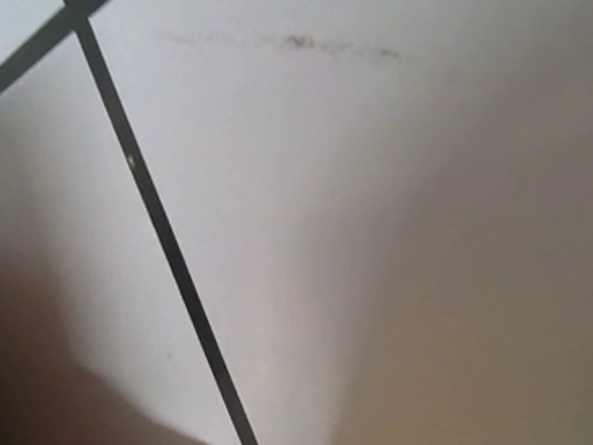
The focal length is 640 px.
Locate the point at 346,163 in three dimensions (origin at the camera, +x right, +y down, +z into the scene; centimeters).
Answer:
(0.6, -0.7, 7.9)

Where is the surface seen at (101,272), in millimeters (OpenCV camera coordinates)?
(-35, 9, 115)

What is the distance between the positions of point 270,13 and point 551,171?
38 millimetres

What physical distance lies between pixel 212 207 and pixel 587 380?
5.5cm

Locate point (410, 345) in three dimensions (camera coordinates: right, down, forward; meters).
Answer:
(0.014, 0.016, 0.080)

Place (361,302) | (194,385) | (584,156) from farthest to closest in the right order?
(194,385) → (361,302) → (584,156)

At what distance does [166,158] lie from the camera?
0.097 meters

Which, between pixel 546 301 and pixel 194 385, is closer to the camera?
pixel 546 301

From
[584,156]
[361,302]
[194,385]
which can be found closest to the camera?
[584,156]

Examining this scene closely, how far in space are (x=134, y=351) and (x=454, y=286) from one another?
66mm

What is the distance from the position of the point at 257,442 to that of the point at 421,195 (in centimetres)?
5.3

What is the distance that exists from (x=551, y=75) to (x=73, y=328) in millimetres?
100

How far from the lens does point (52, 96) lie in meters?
0.109

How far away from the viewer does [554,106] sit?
6.3 cm

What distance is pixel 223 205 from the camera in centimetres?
9.3

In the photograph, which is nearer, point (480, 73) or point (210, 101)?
point (480, 73)

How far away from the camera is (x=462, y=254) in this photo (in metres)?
0.073

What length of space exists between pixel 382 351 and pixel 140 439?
0.064m

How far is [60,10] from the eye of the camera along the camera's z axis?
0.332ft

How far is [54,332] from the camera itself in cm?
13.1

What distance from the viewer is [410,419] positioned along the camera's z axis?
0.083 m

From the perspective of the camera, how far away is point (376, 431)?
8.7cm
